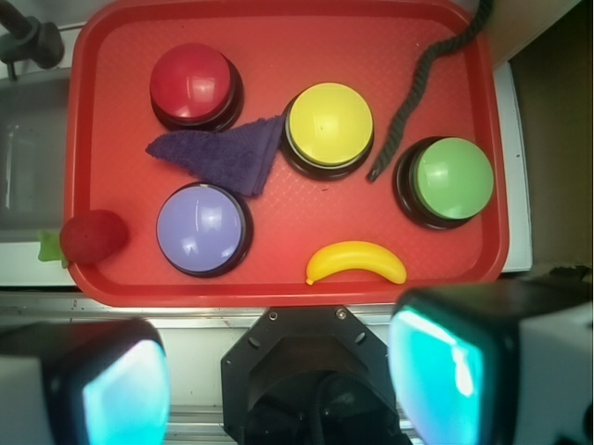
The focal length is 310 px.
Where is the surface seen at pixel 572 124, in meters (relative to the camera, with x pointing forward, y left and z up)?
(0.249, -0.264, 0.093)

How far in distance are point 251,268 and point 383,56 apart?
9.76 inches

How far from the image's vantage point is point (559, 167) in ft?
0.88

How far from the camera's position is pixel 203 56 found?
257mm

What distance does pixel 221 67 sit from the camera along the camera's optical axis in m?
0.26

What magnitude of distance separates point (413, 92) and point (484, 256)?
6.86 inches

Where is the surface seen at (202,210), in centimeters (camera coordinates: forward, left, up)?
(25.2, 6.5, 1.3)

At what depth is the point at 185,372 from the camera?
0.28 metres

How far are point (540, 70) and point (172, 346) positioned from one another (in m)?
0.45

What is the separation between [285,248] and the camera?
288 mm

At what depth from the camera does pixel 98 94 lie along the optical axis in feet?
0.96

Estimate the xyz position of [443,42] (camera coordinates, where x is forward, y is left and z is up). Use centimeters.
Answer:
(29.6, -16.4, 18.9)

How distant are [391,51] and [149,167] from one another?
265 millimetres

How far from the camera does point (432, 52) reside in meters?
0.29

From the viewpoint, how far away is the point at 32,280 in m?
0.28

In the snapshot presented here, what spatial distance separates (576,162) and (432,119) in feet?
0.45

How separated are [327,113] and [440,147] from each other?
4.08 inches

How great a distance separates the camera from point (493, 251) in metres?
0.28
